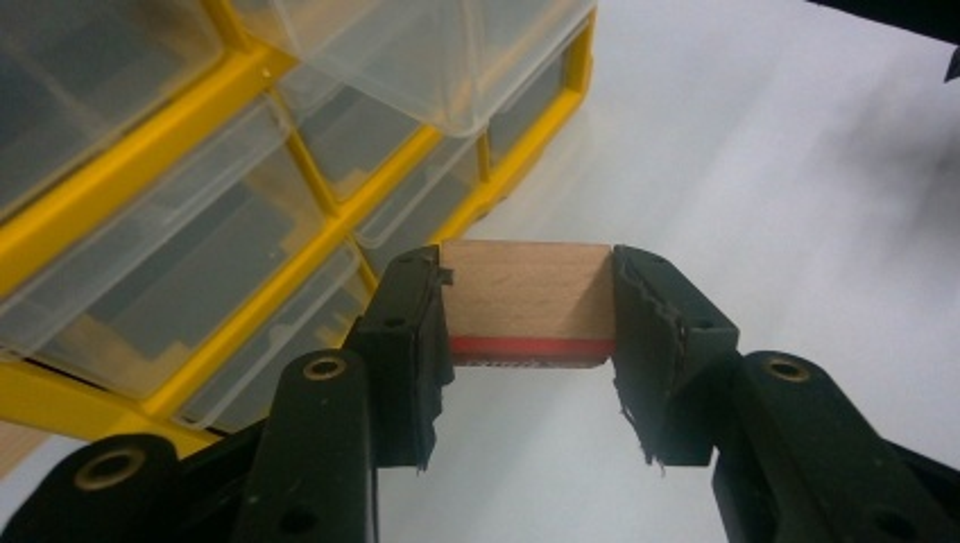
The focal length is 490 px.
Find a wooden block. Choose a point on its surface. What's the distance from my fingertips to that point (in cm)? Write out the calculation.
Where the fingertips would meet: pixel (524, 300), depth: about 11.2 cm
Wooden block: pixel (528, 299), depth: about 10.6 cm
Forward = object depth - fingertip depth = 10.6 - 11.2 = -0.6 cm
Right of the fingertips: about 0.0 cm
Down from the fingertips: about 0.0 cm
Straight-line distance = sqrt(forward^2 + right^2 + down^2) = sqrt((-0.6)^2 + 0.0^2 + 0.0^2) = 0.6 cm
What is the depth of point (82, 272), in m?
0.154
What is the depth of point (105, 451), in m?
0.060
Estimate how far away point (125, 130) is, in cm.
15.1
